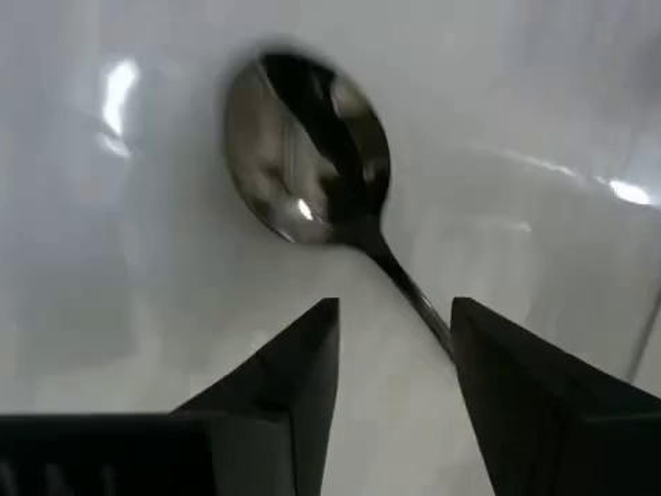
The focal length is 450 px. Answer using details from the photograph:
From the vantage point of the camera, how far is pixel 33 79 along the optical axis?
4.24 inches

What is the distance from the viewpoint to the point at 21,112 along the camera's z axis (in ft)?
0.355

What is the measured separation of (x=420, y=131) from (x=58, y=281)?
0.104 meters

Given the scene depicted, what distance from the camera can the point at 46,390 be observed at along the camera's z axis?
11.9cm

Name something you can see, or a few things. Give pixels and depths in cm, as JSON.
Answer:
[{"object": "black spoon", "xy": [318, 157], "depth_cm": 12.3}]

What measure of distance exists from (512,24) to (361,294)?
3.72 inches

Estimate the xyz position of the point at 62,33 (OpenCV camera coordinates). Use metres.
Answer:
(-0.061, -0.049, 0.107)

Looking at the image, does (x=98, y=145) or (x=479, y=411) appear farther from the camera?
(x=98, y=145)

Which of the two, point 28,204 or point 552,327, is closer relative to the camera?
point 28,204

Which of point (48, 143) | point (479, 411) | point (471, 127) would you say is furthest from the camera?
point (471, 127)

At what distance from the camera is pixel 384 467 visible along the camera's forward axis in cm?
14.8

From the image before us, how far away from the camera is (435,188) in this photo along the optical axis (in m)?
0.136

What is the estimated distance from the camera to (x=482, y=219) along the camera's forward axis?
0.142 meters

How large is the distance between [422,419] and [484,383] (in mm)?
69

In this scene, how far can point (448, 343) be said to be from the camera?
0.478 ft

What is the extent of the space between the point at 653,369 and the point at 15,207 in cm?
20.6

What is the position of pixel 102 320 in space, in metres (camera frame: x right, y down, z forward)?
(-0.058, 0.019, 0.120)

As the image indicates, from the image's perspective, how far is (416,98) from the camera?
130mm
